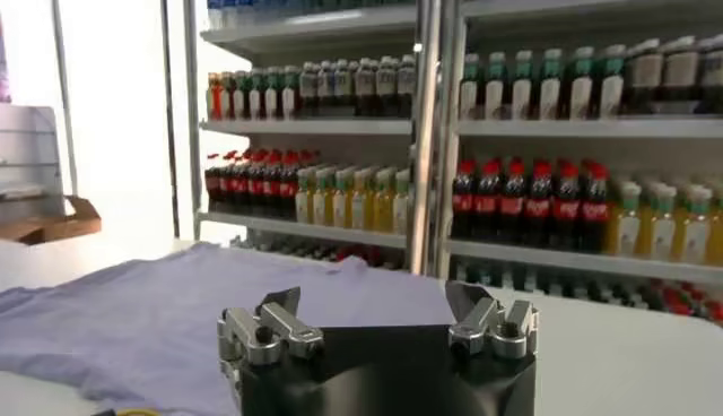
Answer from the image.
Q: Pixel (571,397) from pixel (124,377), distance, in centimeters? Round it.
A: 39 cm.
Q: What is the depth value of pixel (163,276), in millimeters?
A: 516 mm.
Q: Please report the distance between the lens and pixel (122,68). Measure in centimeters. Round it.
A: 232 cm.
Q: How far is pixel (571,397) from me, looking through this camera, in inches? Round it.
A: 12 in.
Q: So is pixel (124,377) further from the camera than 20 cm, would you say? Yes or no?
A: Yes.
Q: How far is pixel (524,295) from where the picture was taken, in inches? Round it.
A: 18 in.
